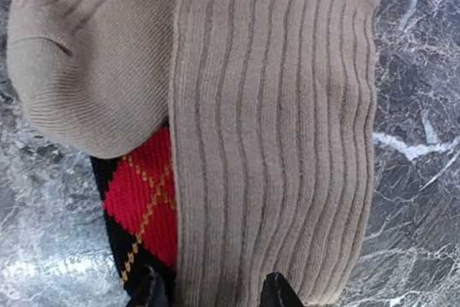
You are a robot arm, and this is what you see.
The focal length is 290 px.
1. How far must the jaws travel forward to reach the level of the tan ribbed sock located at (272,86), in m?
About 0.039 m, forward only.
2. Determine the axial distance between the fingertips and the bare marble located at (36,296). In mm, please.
It's 10 mm.
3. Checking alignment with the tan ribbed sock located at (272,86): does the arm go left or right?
That's right.
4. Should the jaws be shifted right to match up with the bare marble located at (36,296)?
No.
